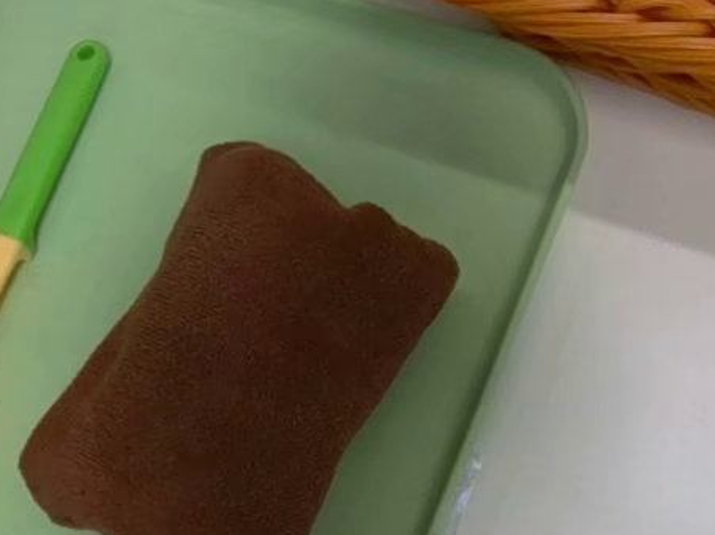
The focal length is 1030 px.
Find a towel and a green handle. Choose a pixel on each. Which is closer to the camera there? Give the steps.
Towel: pixel (198, 428), depth ≈ 26.6 cm
Green handle: pixel (65, 112), depth ≈ 35.3 cm
Depths: 26.6 < 35.3
Answer: towel
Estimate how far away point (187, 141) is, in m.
0.354
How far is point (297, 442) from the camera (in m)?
0.274
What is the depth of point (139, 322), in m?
0.280
